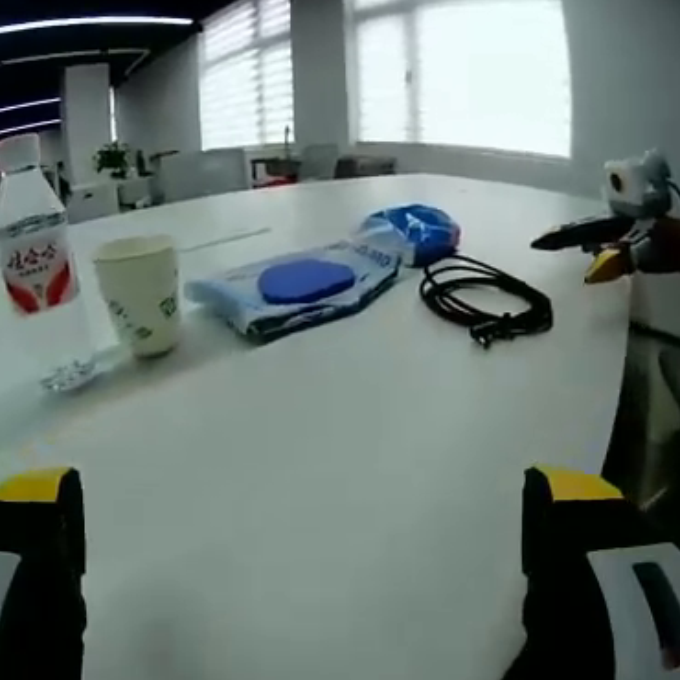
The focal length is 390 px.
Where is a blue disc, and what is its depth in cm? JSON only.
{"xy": [302, 282], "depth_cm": 37.6}
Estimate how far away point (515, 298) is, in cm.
36.4
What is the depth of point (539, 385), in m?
0.228
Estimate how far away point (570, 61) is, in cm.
155.3
